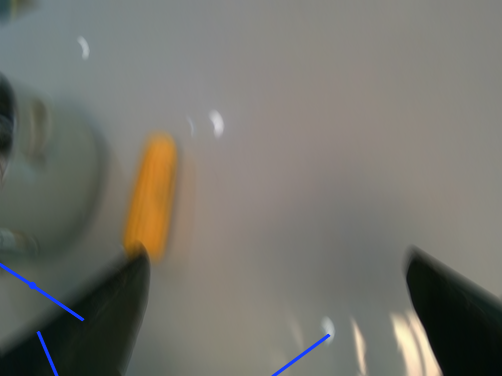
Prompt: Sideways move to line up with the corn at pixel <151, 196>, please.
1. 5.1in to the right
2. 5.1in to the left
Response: 2

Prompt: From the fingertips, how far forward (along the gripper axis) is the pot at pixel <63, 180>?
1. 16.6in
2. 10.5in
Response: 2

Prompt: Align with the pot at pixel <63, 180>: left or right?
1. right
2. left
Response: 2

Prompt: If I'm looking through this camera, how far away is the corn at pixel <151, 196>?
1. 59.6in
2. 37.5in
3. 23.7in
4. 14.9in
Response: 4

